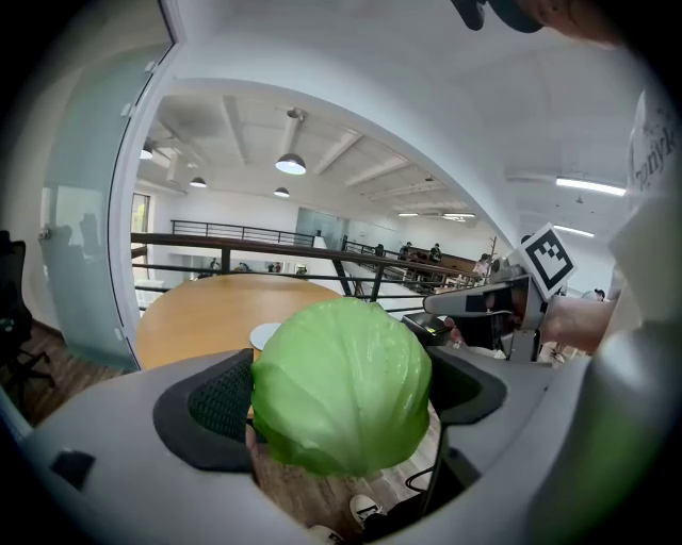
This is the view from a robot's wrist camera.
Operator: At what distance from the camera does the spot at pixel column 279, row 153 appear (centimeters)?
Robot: 448.7 cm
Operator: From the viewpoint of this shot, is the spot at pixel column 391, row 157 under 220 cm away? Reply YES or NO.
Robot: NO
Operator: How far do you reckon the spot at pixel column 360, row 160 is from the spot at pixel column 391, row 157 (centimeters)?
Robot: 108.3 cm
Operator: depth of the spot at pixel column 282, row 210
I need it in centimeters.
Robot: 641.4 cm
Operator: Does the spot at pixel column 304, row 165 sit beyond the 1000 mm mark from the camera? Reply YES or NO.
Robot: YES
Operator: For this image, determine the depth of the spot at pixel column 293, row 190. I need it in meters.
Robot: 6.186 m
